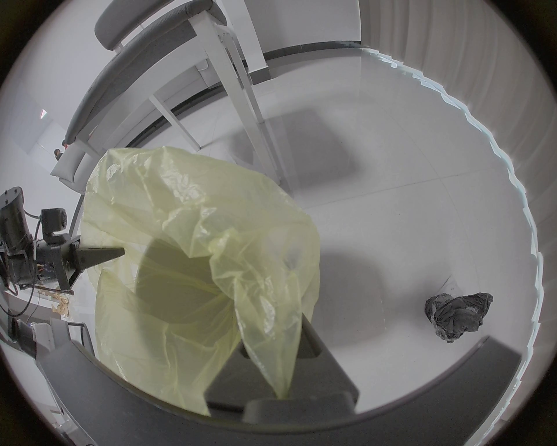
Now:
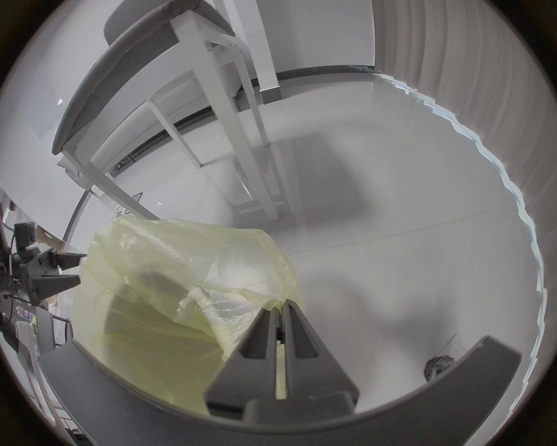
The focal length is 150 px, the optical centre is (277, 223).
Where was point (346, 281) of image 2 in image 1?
[343, 230]
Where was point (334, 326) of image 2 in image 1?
[336, 269]
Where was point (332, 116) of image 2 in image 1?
[321, 91]
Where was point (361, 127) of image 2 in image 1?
[350, 101]
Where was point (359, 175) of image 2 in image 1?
[349, 142]
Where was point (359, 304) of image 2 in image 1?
[356, 249]
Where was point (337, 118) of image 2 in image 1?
[326, 93]
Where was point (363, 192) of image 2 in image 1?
[353, 157]
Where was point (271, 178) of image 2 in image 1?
[269, 151]
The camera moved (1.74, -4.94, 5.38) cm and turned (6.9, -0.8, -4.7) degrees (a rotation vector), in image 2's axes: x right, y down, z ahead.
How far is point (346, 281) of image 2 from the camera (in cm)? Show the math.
Same point in image 1: (343, 230)
Lens distortion: too large to triangulate
Depth ≈ 29.0 cm
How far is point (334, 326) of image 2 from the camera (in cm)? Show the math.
Same point in image 1: (336, 269)
Lens distortion: too large to triangulate
Depth ≈ 25.2 cm
